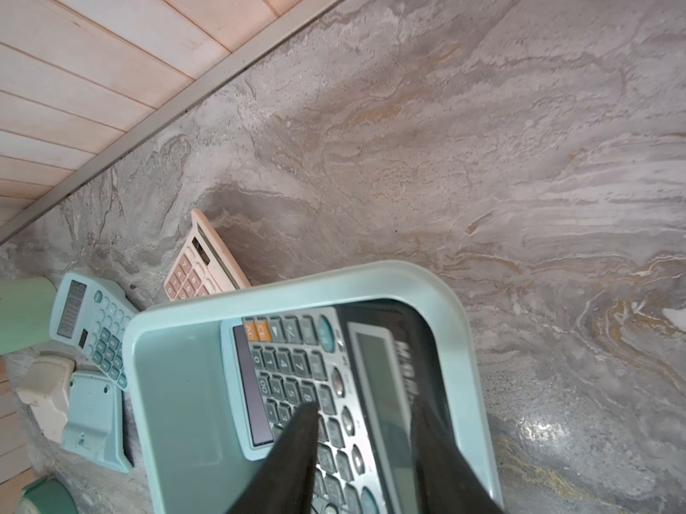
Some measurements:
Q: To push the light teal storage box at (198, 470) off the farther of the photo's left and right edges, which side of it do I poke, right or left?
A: left
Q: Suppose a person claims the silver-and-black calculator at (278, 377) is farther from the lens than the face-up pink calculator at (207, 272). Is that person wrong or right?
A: wrong
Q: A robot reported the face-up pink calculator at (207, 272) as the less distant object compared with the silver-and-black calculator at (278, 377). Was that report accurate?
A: no
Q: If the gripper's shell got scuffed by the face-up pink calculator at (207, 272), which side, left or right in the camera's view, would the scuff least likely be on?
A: right
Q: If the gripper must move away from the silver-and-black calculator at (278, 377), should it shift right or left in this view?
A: right
